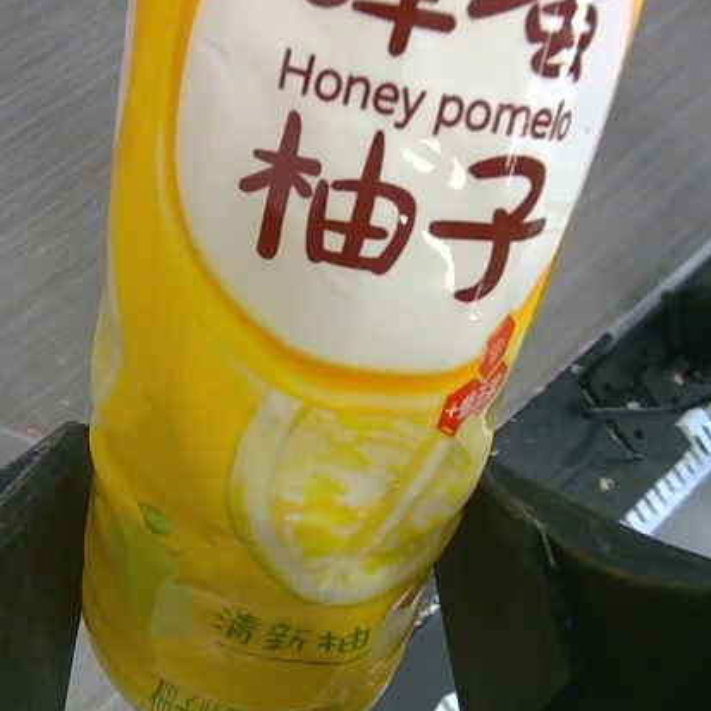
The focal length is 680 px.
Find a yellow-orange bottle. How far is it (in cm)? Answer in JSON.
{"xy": [362, 126], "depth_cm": 7.4}
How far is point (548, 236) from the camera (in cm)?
8.3
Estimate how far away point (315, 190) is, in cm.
7.6
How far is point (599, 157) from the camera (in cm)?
48.3
